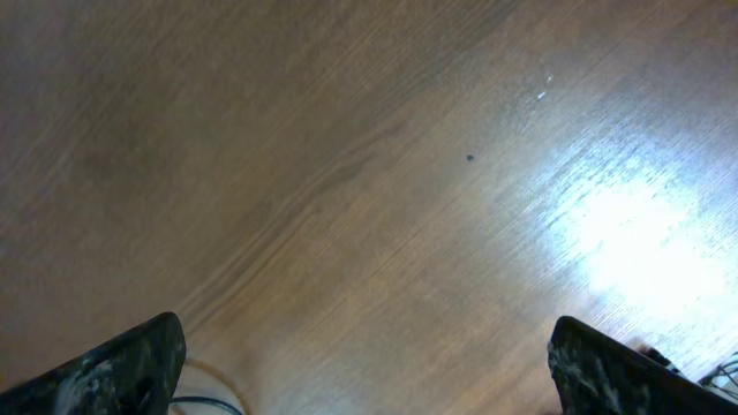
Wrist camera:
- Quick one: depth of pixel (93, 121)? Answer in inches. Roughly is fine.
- Roughly 12 in.
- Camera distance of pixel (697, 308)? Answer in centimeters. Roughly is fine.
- Roughly 35 cm.
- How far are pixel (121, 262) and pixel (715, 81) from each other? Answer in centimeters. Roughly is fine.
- Roughly 52 cm.
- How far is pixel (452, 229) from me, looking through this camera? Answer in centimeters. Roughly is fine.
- Roughly 32 cm.
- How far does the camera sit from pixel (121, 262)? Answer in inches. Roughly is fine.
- Roughly 13 in.
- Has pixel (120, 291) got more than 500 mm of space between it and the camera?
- Nope.
